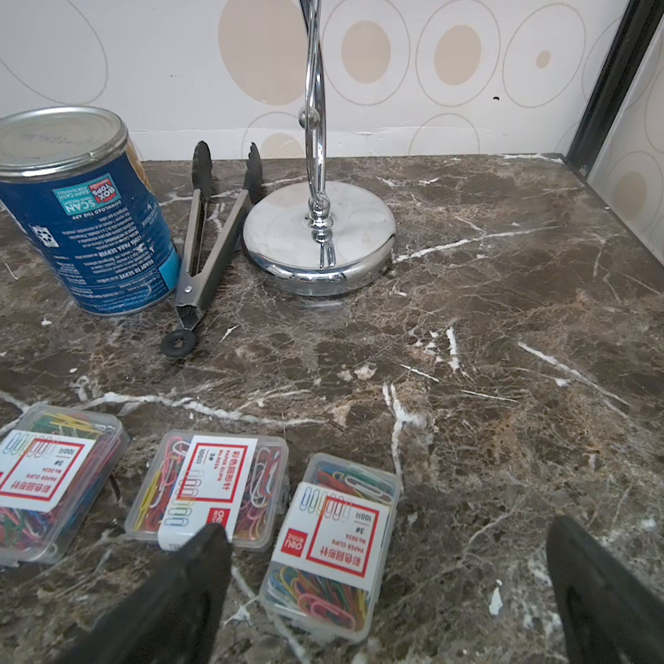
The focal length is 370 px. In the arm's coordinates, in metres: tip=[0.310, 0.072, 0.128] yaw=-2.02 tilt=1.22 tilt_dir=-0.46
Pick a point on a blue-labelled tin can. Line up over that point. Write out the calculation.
Blue-labelled tin can: pixel (55, 160)
Going straight down, the gripper lands at: (380, 620)
Offset right in the picture ≈ -0.196 m
Offset up in the picture ≈ 0.185 m
Picture right, in the arm's axes = (cos(yaw), sin(yaw)) = (cos(-2.02), sin(-2.02)) = (-0.434, -0.901)
Picture up, in the arm's axes = (-sin(yaw), cos(yaw)) = (0.901, -0.434)
Move = offset right × picture right + offset up × picture up = -0.196 × (-0.434, -0.901) + 0.185 × (0.901, -0.434) = (0.252, 0.096) m
Goal = tip + move = (0.310, 0.072) + (0.252, 0.096) = (0.562, 0.168) m
Length of the move = √(0.252² + 0.096²) = 0.270 m
Lined up to begin with (within 0.02 m)? 0.270 ≥ 0.02, so no
